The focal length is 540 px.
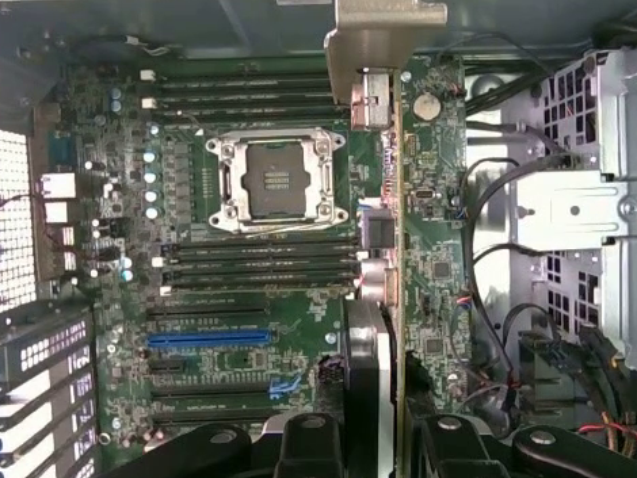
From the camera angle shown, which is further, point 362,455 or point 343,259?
point 343,259

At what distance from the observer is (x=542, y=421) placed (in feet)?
1.114

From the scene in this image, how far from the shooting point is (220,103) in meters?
0.395

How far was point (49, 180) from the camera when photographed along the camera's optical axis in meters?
0.374

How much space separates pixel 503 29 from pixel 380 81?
24.2 cm

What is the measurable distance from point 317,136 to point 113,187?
15.4cm

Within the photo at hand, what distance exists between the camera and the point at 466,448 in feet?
0.317

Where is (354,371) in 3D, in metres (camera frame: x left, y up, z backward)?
(-0.009, -0.032, -0.130)

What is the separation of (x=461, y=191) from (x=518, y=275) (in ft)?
0.282

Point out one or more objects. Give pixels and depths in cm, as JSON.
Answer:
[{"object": "gpu", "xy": [374, 354], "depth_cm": 13.2}, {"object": "motherboard", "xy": [233, 366], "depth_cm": 41.0}]

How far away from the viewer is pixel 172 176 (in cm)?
40.0

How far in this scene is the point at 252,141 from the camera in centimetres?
39.6

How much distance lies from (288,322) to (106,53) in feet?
0.756

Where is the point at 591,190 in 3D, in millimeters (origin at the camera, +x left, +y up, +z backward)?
(-167, 30, -316)

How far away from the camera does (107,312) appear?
41.0 cm

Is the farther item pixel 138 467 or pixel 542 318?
pixel 542 318

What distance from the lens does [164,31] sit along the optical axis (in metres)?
0.332
